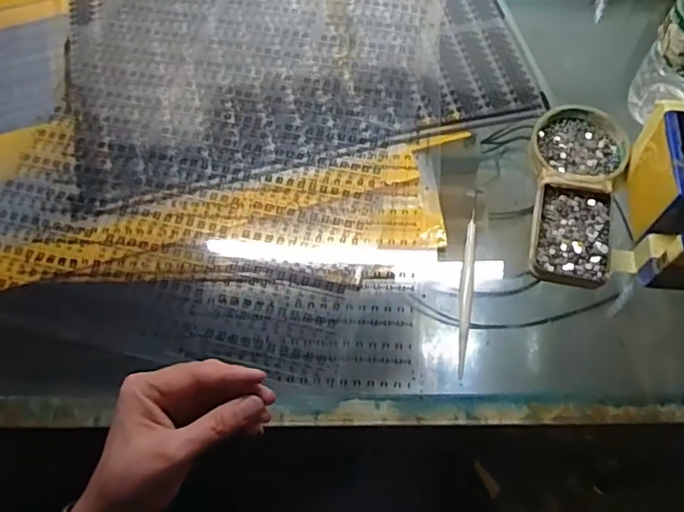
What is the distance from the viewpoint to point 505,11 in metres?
0.590

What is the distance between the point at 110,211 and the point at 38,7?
0.962 feet

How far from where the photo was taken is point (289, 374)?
43.5 cm

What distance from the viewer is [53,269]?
1.616ft

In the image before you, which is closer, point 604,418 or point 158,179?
point 604,418

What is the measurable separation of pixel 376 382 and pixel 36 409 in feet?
0.860

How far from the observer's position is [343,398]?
43.2cm

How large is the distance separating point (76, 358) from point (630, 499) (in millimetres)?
1095

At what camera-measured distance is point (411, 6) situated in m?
0.594

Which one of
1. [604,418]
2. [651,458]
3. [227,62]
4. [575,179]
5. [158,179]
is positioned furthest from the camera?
[651,458]

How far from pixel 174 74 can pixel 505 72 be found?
32.9cm

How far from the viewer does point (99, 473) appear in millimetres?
359

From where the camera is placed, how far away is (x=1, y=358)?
47.5 cm

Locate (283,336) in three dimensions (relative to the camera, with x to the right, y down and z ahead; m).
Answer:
(-0.045, 0.063, 0.447)

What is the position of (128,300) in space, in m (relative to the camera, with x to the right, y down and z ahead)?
(-0.172, 0.036, 0.475)

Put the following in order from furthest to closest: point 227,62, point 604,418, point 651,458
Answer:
point 651,458, point 227,62, point 604,418

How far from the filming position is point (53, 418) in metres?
0.447

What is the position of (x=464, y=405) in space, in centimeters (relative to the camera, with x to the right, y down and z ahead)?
(9.2, 11.3, 42.5)

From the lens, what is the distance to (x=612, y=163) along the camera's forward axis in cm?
48.9

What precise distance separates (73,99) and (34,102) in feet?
0.150

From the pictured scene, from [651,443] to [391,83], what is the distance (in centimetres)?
97.6

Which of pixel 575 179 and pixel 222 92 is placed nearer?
pixel 575 179

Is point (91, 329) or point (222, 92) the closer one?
point (91, 329)
